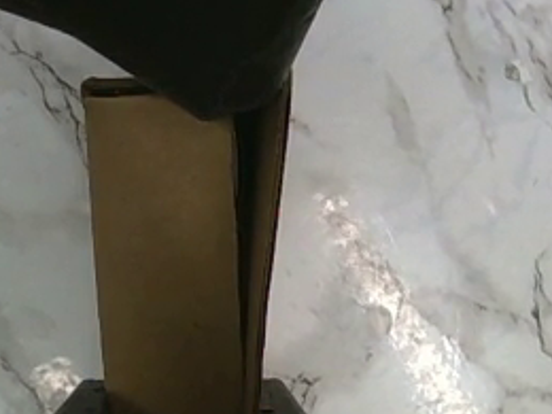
the spot at [434, 257] depth from viewpoint:
8.9 in
the spot at [395, 147] camera range:
8.8 in
the spot at [272, 334] depth (from camera):
8.7 in
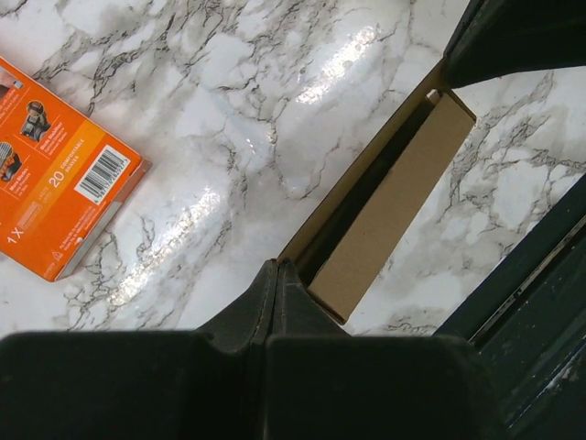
the spot at [545, 307] depth from viewpoint:
11.4 in
the spot at [460, 241] camera range:
11.0 in
the spot at [90, 56] depth (from camera):
9.7 in
